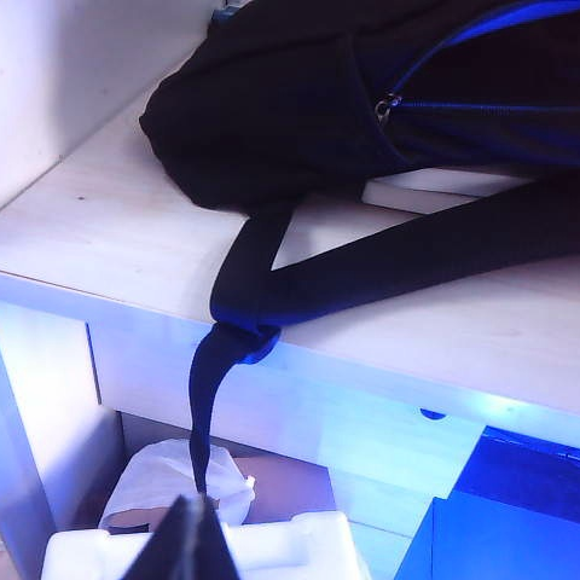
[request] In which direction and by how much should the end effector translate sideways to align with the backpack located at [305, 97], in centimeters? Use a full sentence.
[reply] Measured sideways from the fingers, the position of the backpack located at [305, 97] is 4.0cm to the right.
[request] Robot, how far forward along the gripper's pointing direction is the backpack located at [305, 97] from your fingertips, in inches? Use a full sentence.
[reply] Projected onto the approach axis, the distance from the fingertips to the backpack located at [305, 97] comes to 10.9in.
